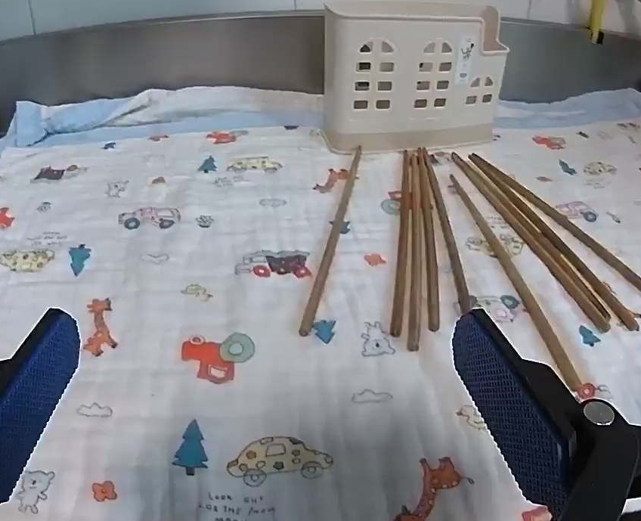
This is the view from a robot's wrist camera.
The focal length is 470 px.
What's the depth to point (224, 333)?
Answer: approximately 0.282 m
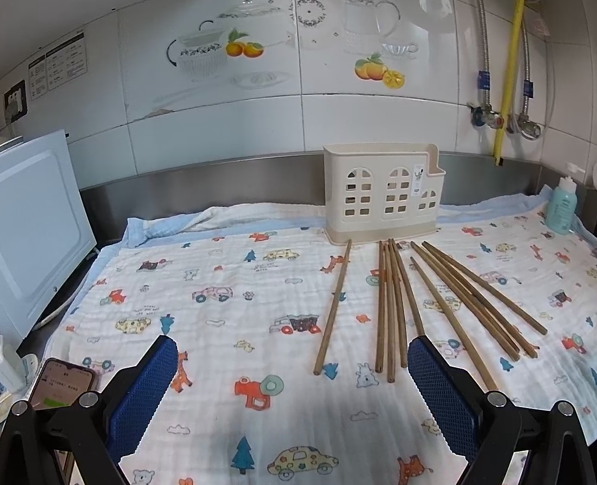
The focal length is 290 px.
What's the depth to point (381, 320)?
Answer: approximately 0.288 m
